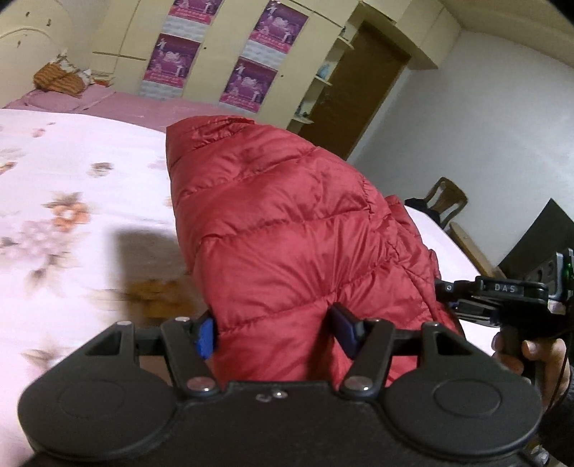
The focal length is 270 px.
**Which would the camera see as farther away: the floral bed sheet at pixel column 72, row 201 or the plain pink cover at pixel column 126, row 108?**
The plain pink cover.

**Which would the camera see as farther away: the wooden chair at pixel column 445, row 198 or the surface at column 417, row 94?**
The surface at column 417, row 94.

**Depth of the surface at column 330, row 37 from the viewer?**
186.1 cm.

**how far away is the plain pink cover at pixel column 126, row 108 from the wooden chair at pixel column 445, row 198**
259.7 cm.

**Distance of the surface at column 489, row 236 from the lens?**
171.2 cm.

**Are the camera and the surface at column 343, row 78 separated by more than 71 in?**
Yep.

